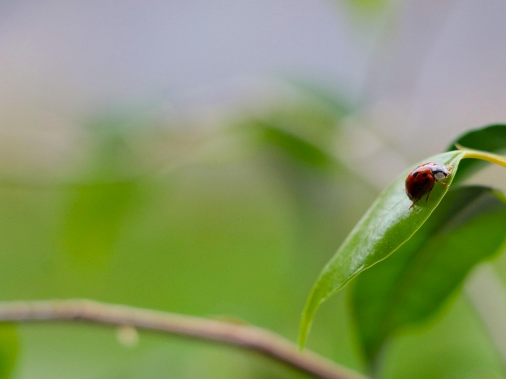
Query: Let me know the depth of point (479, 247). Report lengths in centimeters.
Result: 12.4cm, roughly.
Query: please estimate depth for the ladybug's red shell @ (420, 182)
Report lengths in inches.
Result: I'd estimate 3.8in.
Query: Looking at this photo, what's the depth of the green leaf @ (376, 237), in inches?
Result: 3.6in, roughly.
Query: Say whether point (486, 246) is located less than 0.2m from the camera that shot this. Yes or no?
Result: yes
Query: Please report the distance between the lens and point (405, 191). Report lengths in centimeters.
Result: It's 9.5cm away.
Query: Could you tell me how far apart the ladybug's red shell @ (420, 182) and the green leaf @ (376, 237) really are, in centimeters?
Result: ~1.0cm
